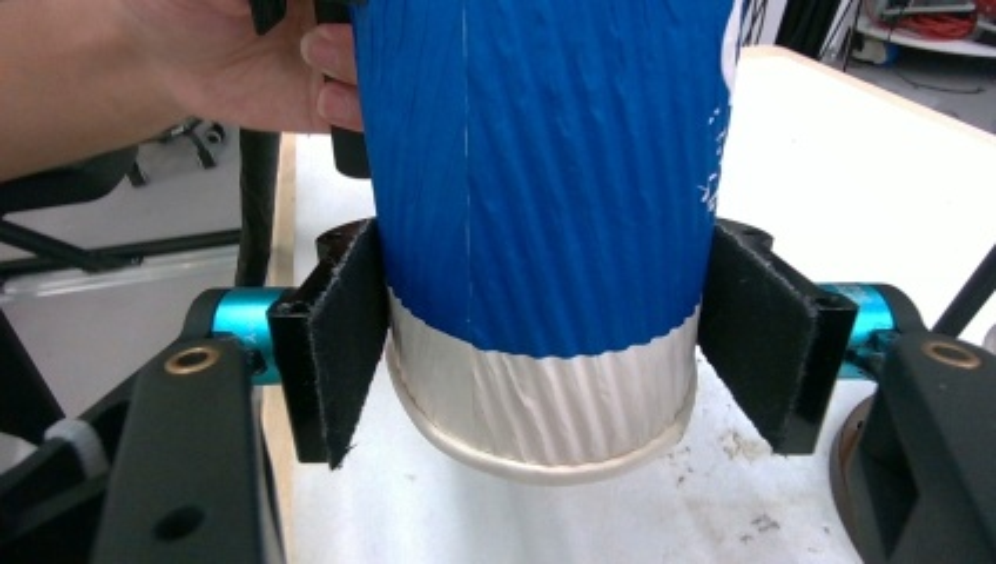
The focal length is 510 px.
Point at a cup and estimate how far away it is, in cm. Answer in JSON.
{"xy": [541, 177], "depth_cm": 7.2}
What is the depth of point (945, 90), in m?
2.068
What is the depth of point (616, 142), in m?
0.071
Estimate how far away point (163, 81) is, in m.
0.201
